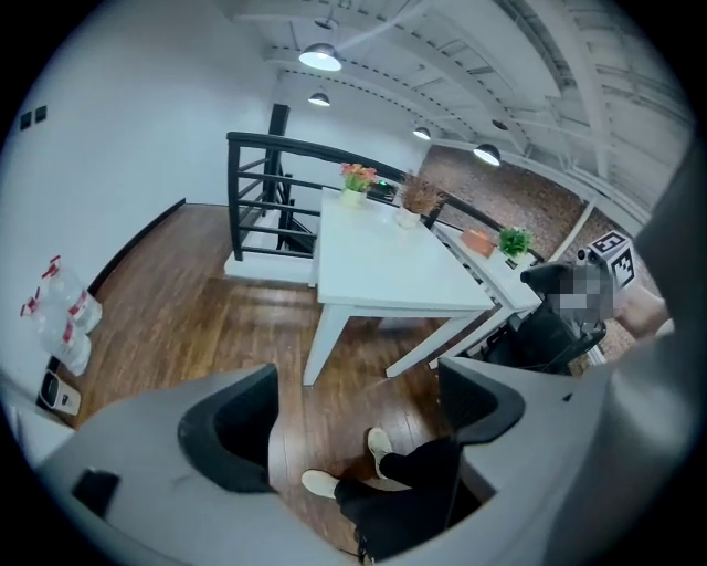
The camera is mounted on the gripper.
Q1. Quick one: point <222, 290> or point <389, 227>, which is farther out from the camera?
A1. Probably point <222, 290>.

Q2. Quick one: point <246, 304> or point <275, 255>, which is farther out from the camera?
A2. Probably point <275, 255>.

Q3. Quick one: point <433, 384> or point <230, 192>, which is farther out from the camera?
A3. Probably point <433, 384>.

